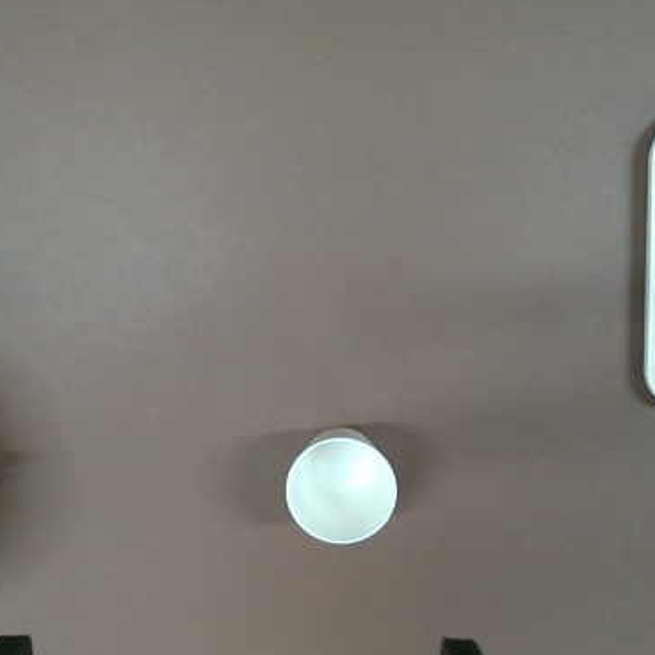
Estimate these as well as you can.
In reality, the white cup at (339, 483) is 76 millimeters wide.
